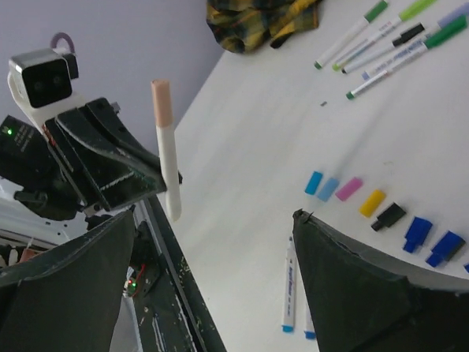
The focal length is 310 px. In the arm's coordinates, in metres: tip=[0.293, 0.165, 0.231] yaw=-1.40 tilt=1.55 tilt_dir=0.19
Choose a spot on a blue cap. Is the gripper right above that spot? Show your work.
Blue cap: at (420, 226)
Spot straight below the gripper: (402, 303)
Error right in the image ~ 0.040 m
Error up in the image ~ 0.057 m
Image right, in the arm's axes = (cos(yaw), sin(yaw)) = (cos(-1.40), sin(-1.40)) = (0.170, -0.985)
Image up, in the arm's axes = (-sin(yaw), cos(yaw)) = (0.985, 0.170)
Move = error right * image right + error up * image up = 0.040 * (0.170, -0.985) + 0.057 * (0.985, 0.170) = (0.063, -0.030) m
Target = tip + move = (0.293, 0.165) + (0.063, -0.030) = (0.356, 0.135) m
Distance to move = sqrt(0.063**2 + (-0.030)**2) = 0.070 m
Lined up (within 0.02 m)? 0.070 >= 0.02, so no
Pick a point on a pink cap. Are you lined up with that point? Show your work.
Pink cap: at (355, 182)
Spot straight below the gripper: (402, 303)
Error right in the image ~ -0.002 m
Error up in the image ~ 0.133 m
Image right, in the arm's axes = (cos(yaw), sin(yaw)) = (cos(-1.40), sin(-1.40)) = (0.170, -0.985)
Image up, in the arm's axes = (-sin(yaw), cos(yaw)) = (0.985, 0.170)
Move = error right * image right + error up * image up = -0.002 * (0.170, -0.985) + 0.133 * (0.985, 0.170) = (0.131, 0.025) m
Target = tip + move = (0.293, 0.165) + (0.131, 0.025) = (0.424, 0.190) m
Distance to move = sqrt(0.131**2 + 0.025**2) = 0.133 m
Lined up (within 0.02 m)? 0.133 >= 0.02, so no
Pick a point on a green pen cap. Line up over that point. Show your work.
Green pen cap: at (417, 9)
Spot straight below the gripper: (402, 303)
Error right in the image ~ 0.141 m
Error up in the image ~ 0.326 m
Image right, in the arm's axes = (cos(yaw), sin(yaw)) = (cos(-1.40), sin(-1.40)) = (0.170, -0.985)
Image up, in the arm's axes = (-sin(yaw), cos(yaw)) = (0.985, 0.170)
Move = error right * image right + error up * image up = 0.141 * (0.170, -0.985) + 0.326 * (0.985, 0.170) = (0.345, -0.083) m
Target = tip + move = (0.293, 0.165) + (0.345, -0.083) = (0.638, 0.082) m
Distance to move = sqrt(0.345**2 + (-0.083)**2) = 0.355 m
Lined up to begin with (within 0.02 m)? 0.355 >= 0.02, so no
